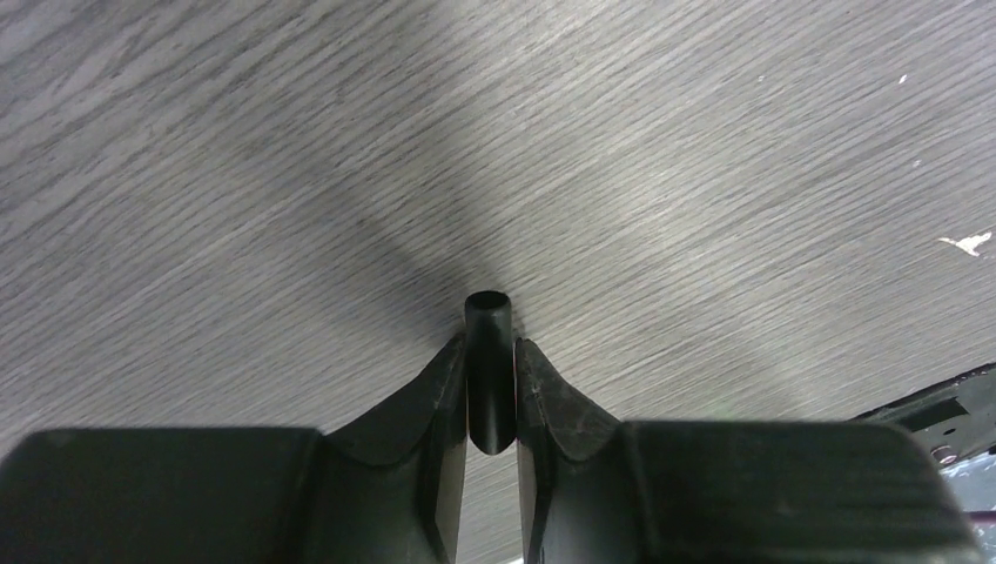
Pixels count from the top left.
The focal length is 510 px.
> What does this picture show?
A close view from above of a gripper with two dark jaws around a small black cylindrical object, over a greyish surface with a streaky wood-grain look and a few pale chips.
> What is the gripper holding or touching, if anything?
A small black cylindrical object
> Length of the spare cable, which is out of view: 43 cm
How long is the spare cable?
The spare cable is 43 cm long.
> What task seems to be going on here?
The gripper seems to be picking up or putting down a small object on the surface.
